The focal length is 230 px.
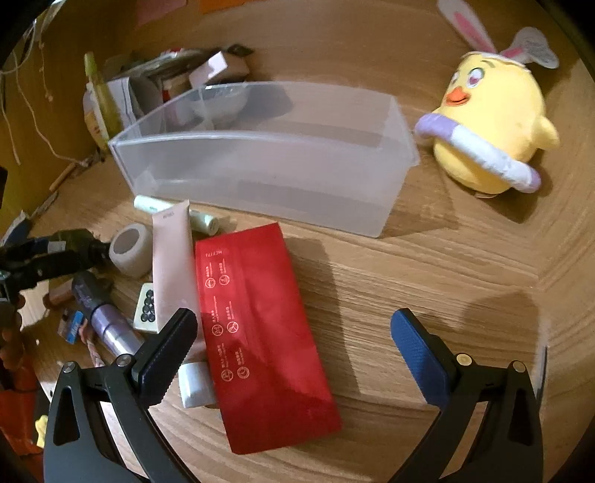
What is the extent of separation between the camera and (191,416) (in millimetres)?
93

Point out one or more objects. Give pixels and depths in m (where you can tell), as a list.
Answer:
- mahjong tile (147, 308): 0.118 m
- red foil pouch (256, 323): 0.109 m
- frosted clear plastic bin (267, 156)
- yellow chick plush (491, 126)
- pink tube (173, 256): 0.134 m
- purple cylinder (104, 315): 0.100 m

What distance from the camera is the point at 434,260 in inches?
6.05

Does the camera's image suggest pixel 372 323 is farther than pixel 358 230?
No

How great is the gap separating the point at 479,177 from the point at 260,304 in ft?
0.75

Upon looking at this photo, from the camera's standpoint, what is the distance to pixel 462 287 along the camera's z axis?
138mm

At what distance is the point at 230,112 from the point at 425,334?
0.32 metres

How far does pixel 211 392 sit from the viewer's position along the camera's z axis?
9.0 cm

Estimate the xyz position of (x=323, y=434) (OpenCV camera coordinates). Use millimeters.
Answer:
(14, 86, 78)

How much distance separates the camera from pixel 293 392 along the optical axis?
9.1 cm

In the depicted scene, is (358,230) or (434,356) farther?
(358,230)

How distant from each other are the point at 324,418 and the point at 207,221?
150 mm

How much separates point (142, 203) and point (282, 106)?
0.19 metres

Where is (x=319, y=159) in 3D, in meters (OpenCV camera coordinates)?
(0.015, -0.051, 0.127)

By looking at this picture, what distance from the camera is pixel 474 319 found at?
121 millimetres

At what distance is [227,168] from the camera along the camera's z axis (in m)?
0.15

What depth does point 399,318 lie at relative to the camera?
9.8cm

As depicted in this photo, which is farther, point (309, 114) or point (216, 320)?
point (309, 114)
